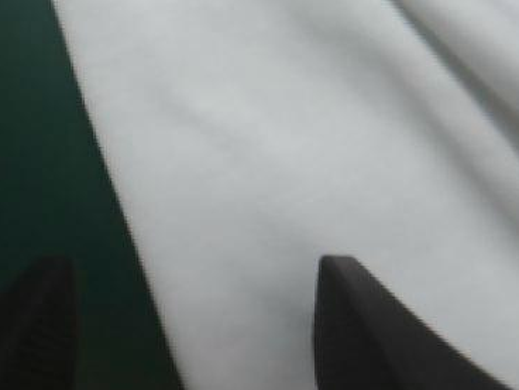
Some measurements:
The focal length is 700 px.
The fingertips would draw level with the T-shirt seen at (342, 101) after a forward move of 2.8 centimeters.
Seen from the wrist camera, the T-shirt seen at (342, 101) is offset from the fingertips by 2.7 centimeters right.
